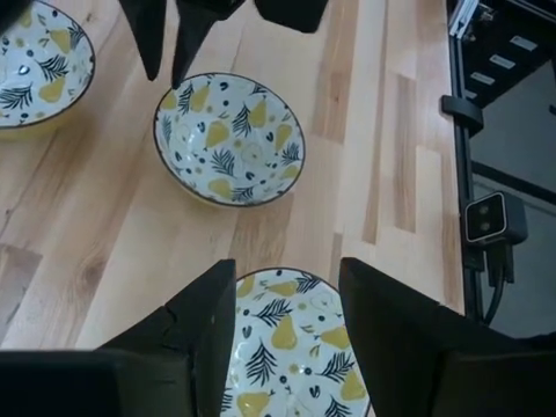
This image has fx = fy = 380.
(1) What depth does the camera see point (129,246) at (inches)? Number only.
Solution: 11.1
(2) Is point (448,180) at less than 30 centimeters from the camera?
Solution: No
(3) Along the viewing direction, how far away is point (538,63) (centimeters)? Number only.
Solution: 68.5
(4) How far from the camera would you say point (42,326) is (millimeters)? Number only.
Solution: 241
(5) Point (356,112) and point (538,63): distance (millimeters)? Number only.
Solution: 478
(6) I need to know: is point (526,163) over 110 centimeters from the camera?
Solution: Yes
